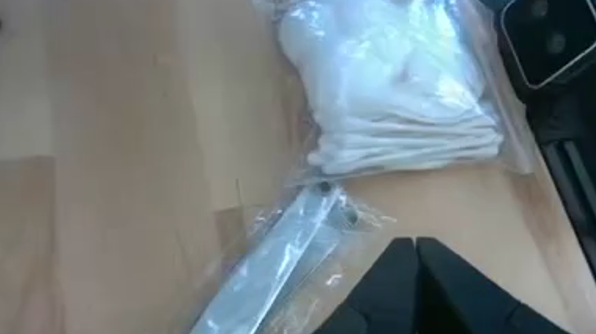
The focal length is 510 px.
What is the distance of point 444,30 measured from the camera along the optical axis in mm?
207

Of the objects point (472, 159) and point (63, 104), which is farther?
point (472, 159)

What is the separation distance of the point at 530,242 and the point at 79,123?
0.559 ft

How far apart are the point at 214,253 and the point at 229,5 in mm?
100

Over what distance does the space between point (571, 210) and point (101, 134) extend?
18.5 centimetres

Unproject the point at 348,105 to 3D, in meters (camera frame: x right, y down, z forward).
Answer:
(0.018, -0.021, 0.178)

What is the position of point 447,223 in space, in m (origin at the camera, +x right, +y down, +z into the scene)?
(0.058, 0.022, 0.190)

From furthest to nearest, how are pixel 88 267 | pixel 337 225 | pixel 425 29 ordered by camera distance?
pixel 425 29, pixel 337 225, pixel 88 267

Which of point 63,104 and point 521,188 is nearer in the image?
point 63,104

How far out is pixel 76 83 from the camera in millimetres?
180

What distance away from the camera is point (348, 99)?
0.585ft

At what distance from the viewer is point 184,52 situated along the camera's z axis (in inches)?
7.64

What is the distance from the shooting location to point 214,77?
0.632 ft

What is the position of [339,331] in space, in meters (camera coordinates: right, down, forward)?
(0.005, 0.020, 0.063)

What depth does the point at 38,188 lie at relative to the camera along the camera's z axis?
0.539 ft

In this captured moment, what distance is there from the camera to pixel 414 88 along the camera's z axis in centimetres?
18.6

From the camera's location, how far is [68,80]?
180mm

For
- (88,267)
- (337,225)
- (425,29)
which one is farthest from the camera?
(425,29)

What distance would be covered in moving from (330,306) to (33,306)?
0.09 meters

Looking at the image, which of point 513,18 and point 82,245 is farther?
point 513,18

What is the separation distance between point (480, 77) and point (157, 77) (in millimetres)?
126

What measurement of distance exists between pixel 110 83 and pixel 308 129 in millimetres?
69

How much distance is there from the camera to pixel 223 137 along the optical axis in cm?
18.4
